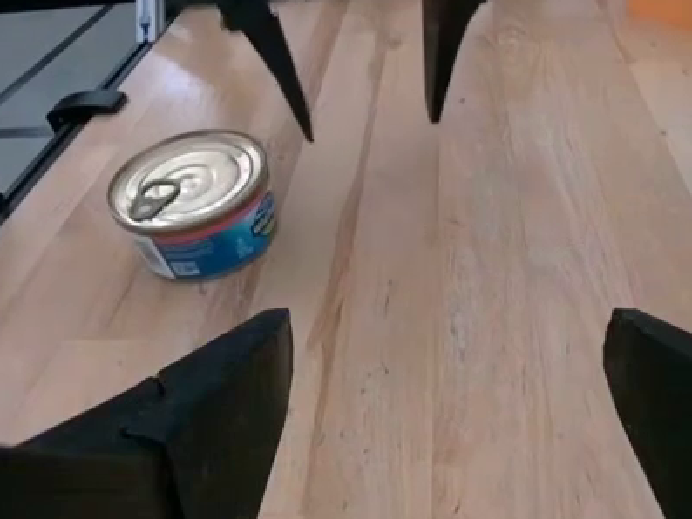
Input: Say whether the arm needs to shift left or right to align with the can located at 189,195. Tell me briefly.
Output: Left, I think.
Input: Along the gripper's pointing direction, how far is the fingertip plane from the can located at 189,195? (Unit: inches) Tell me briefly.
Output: Around 7.1 inches forward.
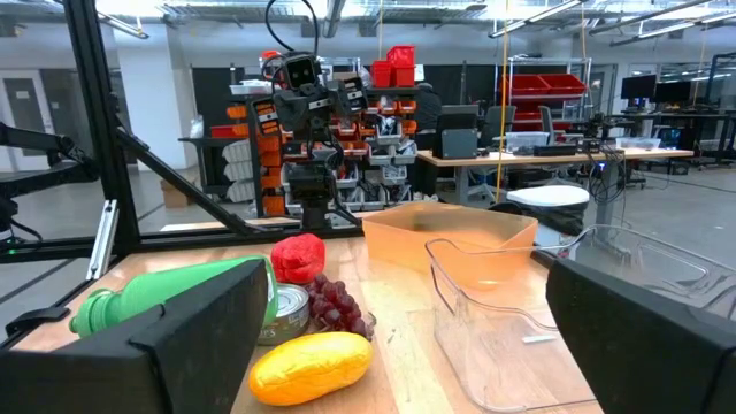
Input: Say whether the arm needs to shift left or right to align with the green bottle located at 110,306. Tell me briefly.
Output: Left, I think.
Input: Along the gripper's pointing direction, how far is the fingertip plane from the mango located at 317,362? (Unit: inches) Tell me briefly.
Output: Around 6.4 inches forward.
